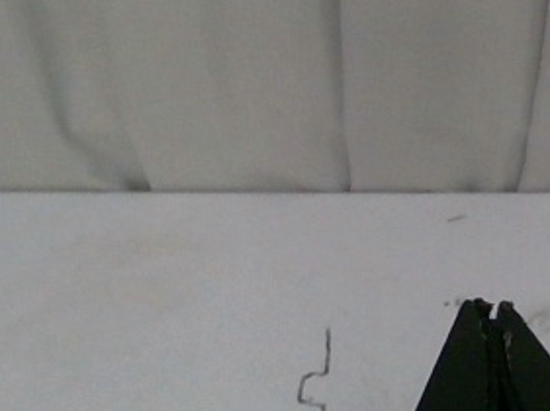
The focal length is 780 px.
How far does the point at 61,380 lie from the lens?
0.46 metres

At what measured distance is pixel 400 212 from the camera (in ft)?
1.78

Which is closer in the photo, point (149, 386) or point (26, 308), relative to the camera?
point (149, 386)

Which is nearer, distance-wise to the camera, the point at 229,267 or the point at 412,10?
the point at 412,10

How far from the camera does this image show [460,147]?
51.6cm

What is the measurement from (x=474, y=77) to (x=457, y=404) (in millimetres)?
418

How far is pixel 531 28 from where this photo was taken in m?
0.44

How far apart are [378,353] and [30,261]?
24.4cm

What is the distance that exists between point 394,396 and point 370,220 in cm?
15.2

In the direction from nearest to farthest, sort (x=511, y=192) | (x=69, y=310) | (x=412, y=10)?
1. (x=412, y=10)
2. (x=69, y=310)
3. (x=511, y=192)

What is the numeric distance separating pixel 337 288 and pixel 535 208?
15.5 centimetres

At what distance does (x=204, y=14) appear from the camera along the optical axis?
460 millimetres

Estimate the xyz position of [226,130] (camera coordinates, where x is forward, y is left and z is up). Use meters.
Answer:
(0.526, 0.031, 0.050)

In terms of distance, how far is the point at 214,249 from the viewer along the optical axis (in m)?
0.53

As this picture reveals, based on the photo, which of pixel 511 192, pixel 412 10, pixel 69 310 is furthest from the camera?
pixel 511 192

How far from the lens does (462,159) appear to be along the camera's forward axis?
52.3cm

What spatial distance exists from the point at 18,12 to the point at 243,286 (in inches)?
8.31

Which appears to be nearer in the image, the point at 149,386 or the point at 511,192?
the point at 149,386

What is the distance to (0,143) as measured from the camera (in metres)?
0.56

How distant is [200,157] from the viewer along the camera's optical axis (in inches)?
21.59

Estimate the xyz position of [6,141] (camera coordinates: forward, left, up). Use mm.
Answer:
(558, 178, 44)

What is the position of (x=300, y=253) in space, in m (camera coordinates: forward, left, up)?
(0.519, -0.018, -0.031)

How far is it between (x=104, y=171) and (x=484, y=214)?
270mm
